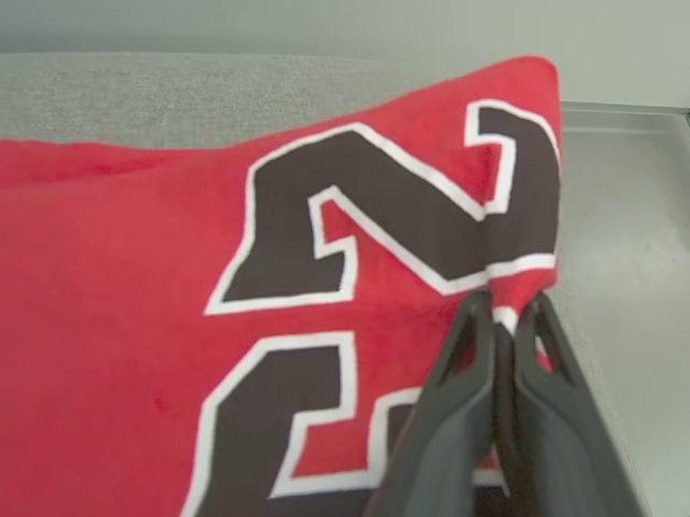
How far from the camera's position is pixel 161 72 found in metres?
0.298

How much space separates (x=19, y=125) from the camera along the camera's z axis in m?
0.281

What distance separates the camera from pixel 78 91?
11.69 inches

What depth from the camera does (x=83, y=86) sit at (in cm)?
29.9
